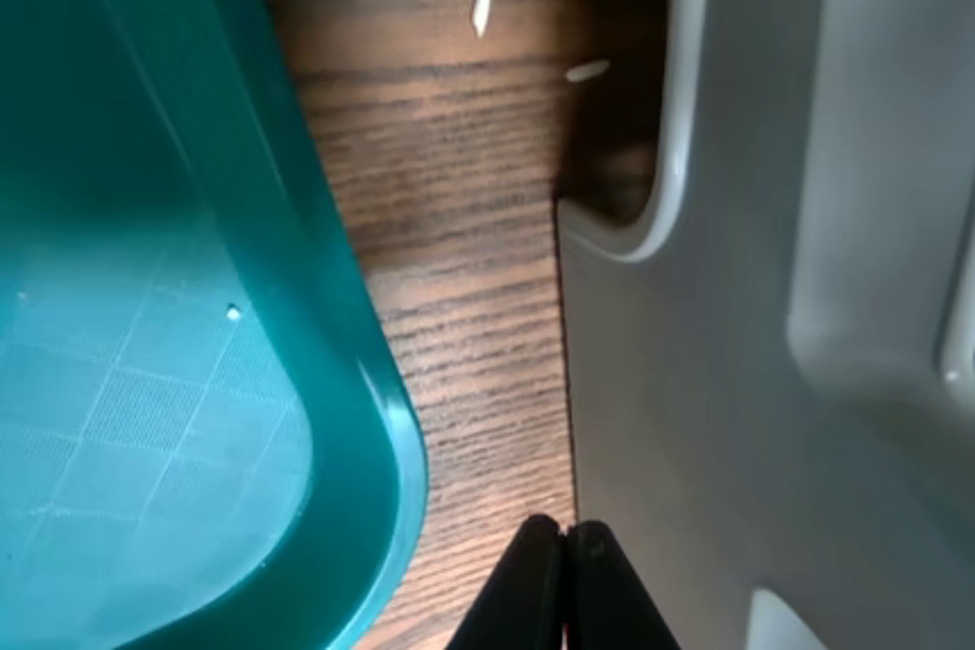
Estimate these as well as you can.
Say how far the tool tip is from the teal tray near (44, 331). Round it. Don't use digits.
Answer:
seven centimetres
